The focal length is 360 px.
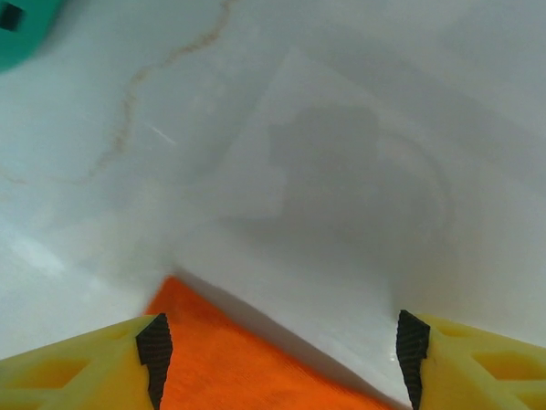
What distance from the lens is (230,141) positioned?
0.317 ft

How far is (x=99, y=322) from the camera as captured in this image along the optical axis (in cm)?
11.1

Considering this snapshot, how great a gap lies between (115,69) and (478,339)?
11.0 cm

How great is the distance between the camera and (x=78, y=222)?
106 mm

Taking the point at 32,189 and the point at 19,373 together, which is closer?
the point at 19,373

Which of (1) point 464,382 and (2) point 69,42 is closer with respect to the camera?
(1) point 464,382

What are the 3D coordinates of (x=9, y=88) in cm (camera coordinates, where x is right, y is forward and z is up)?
(-7.5, 10.2, 3.3)

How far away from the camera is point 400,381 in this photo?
10.2 cm

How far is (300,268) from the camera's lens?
10.0 cm

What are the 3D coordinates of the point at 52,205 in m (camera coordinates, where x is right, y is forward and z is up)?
(-0.065, 0.106, 0.000)

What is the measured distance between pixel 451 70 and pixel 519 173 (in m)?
0.031

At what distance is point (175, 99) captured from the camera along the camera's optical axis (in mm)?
97

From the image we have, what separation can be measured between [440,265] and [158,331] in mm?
74

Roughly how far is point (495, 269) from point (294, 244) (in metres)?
0.053

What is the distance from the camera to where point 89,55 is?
0.320 feet

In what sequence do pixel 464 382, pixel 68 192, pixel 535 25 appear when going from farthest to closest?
pixel 68 192 > pixel 535 25 > pixel 464 382

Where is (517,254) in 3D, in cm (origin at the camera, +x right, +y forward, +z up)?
(6.3, 9.2, -1.3)

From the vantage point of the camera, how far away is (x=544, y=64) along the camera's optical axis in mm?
84

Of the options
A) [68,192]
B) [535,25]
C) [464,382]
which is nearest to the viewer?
[464,382]

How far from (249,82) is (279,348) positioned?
0.075m

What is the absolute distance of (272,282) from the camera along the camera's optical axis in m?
0.102

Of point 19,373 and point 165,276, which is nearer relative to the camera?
point 19,373

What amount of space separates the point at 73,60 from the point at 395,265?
10.5 cm
